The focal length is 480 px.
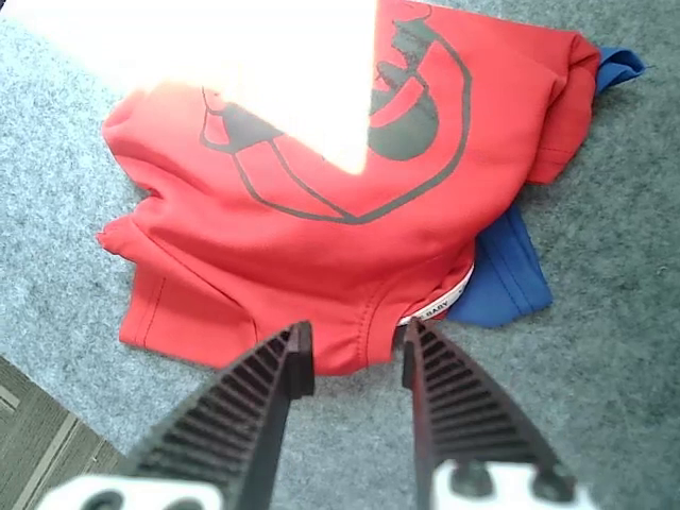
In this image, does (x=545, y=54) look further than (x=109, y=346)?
No

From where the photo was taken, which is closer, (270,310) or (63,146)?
(270,310)

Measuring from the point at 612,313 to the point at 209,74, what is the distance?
0.779 ft

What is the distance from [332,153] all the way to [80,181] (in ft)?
0.598

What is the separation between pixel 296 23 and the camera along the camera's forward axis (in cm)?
23.9

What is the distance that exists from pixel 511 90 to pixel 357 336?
13.7cm

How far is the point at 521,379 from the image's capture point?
0.257m

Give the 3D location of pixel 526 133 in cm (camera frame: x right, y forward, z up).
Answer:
(8.4, 21.4, 5.5)

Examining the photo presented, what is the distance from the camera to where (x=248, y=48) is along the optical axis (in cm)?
23.3

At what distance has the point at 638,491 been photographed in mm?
247

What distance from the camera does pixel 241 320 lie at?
10.32 inches

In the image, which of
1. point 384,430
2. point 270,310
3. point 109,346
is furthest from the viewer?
point 109,346

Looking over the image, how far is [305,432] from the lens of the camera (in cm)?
27.8

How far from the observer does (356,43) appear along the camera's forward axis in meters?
0.234

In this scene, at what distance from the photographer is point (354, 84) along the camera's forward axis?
0.757 feet

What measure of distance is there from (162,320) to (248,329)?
63 mm

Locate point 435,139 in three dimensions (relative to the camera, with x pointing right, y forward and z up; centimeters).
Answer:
(4.5, 22.2, 5.4)
